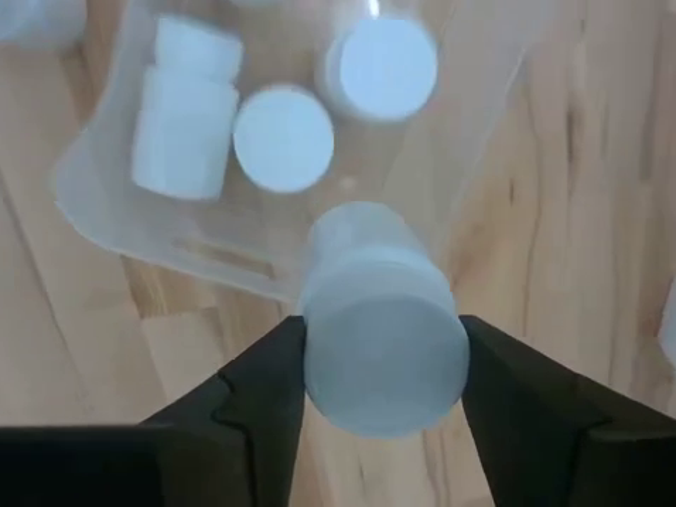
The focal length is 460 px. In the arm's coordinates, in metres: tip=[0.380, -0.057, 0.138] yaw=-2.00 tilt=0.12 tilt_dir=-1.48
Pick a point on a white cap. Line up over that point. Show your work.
White cap: pixel (284, 126)
Where the gripper would land: (383, 333)
Gap right in the picture ≈ -0.023 m
Gap up in the picture ≈ 0.045 m
Picture right, in the arm's axes = (cos(yaw), sin(yaw)) = (cos(-2.00), sin(-2.00)) = (-0.416, -0.909)
Picture up, in the arm's axes = (-sin(yaw), cos(yaw)) = (0.909, -0.416)
Move = gap right · picture right + gap up · picture up = -0.023 · (-0.416, -0.909) + 0.045 · (0.909, -0.416) = (0.050, 0.002) m
Goal = tip + move = (0.380, -0.057) + (0.050, 0.002) = (0.430, -0.055) m
Length of the move = √(0.050² + 0.002²) = 0.050 m
Already lined up (within 0.02 m)? 0.050 ≥ 0.02, so no
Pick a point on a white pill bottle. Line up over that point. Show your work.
White pill bottle: pixel (30, 23)
Where the gripper would land: (383, 333)
Gap right in the picture ≈ -0.117 m
Gap up in the picture ≈ 0.082 m
Picture right, in the arm's axes = (cos(yaw), sin(yaw)) = (cos(-2.00), sin(-2.00)) = (-0.416, -0.909)
Picture up, in the arm's axes = (-sin(yaw), cos(yaw)) = (0.909, -0.416)
Move = gap right · picture right + gap up · picture up = -0.117 · (-0.416, -0.909) + 0.082 · (0.909, -0.416) = (0.123, 0.072) m
Goal = tip + move = (0.380, -0.057) + (0.123, 0.072) = (0.503, 0.015) m
Length of the move = √(0.123² + 0.072²) = 0.143 m
Already lined up (within 0.02 m)? 0.143 ≥ 0.02, so no
